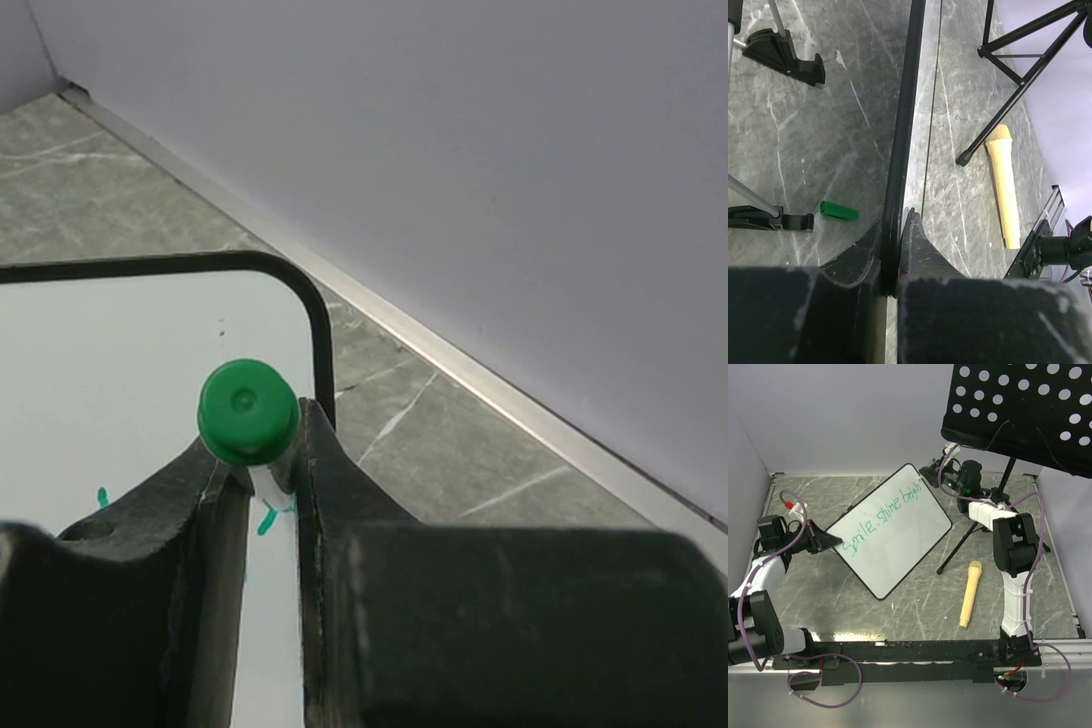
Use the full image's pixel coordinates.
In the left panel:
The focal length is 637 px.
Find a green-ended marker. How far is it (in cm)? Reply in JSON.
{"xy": [248, 411], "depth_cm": 9.2}
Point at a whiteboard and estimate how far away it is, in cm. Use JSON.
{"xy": [10, 357], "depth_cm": 19.8}
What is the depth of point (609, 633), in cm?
3.1
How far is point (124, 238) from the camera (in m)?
0.51
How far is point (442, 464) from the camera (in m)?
0.35
